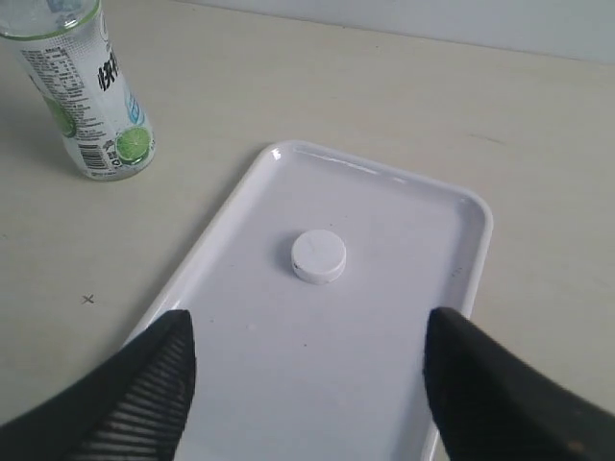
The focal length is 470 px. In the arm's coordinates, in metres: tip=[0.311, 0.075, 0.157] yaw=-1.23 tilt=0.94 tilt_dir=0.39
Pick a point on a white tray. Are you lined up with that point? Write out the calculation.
White tray: pixel (310, 376)
Going straight down, the gripper lands at: (322, 448)
Offset right in the image ≈ -0.006 m
Offset up in the image ≈ 0.039 m
Image right, in the arm's axes = (cos(yaw), sin(yaw)) = (cos(-1.23), sin(-1.23)) = (0.334, -0.942)
Image up, in the arm's axes = (-sin(yaw), cos(yaw)) = (0.942, 0.334)
Move = offset right × image right + offset up × image up = -0.006 × (0.334, -0.942) + 0.039 × (0.942, 0.334) = (0.035, 0.019) m
New position = tip + move = (0.311, 0.075) + (0.035, 0.019) = (0.346, 0.094) m
Distance to move = √(0.035² + 0.019²) = 0.040 m
Lined up (within 0.02 m)? 0.040 ≥ 0.02, so no
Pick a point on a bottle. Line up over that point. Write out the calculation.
Bottle: pixel (59, 37)
Going straight down, the gripper lands at: (322, 448)
Offset right in the image ≈ -0.162 m
Offset up in the image ≈ 0.221 m
Image right, in the arm's axes = (cos(yaw), sin(yaw)) = (cos(-1.23), sin(-1.23)) = (0.334, -0.942)
Image up, in the arm's axes = (-sin(yaw), cos(yaw)) = (0.942, 0.334)
Move = offset right × image right + offset up × image up = -0.162 × (0.334, -0.942) + 0.221 × (0.942, 0.334) = (0.154, 0.226) m
New position = tip + move = (0.311, 0.075) + (0.154, 0.226) = (0.465, 0.301) m
Distance to move = √(0.154² + 0.226²) = 0.273 m
Lined up already (within 0.02 m)? 0.273 ≥ 0.02, so no
